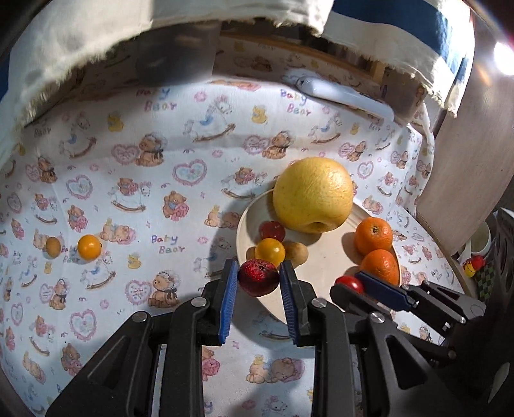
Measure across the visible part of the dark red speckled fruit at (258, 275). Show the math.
Physical span ≈ 2.5 cm
Endpoints: (253, 297), (262, 260)
Span in pixels = √((262 − 253)² + (297 − 260)²) = 38 px
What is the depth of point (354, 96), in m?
0.18
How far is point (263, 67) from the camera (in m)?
0.22
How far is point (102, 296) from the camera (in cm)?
13.6
